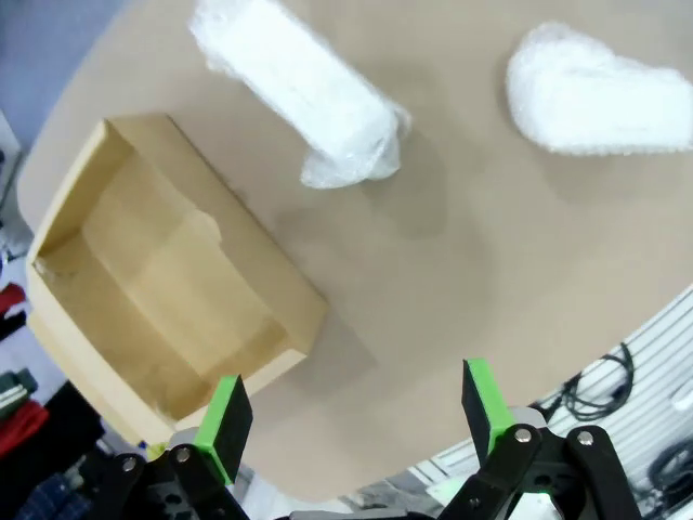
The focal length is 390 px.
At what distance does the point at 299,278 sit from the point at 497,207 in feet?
0.608

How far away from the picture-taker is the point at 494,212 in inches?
12.59

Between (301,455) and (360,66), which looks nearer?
(360,66)

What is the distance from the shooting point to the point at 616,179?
29.2cm

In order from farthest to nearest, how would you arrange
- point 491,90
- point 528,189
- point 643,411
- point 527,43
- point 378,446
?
point 643,411, point 378,446, point 528,189, point 491,90, point 527,43

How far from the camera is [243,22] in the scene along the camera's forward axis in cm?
22.1

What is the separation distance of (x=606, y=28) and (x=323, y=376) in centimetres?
43.9

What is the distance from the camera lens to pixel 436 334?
36.7cm

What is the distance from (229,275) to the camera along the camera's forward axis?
0.372 m

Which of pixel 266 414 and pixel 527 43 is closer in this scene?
pixel 527 43

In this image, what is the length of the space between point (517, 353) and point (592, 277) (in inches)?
4.21

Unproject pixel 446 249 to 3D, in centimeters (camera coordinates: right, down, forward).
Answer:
(8.6, -1.4, 33.7)

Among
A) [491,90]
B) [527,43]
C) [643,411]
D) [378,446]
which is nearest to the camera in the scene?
[527,43]

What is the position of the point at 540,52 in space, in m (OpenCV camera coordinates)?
(0.122, -0.135, 0.203)

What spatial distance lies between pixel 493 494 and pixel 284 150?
1.002 ft

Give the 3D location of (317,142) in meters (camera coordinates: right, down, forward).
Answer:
(-0.020, -0.078, 0.242)

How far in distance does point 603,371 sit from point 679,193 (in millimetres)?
330

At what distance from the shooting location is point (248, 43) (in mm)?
225

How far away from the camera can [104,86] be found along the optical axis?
1.050 ft

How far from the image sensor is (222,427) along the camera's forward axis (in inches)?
4.49

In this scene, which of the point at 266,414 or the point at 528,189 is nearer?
the point at 528,189

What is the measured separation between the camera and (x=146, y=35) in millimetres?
298

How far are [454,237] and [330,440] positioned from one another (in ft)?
0.907
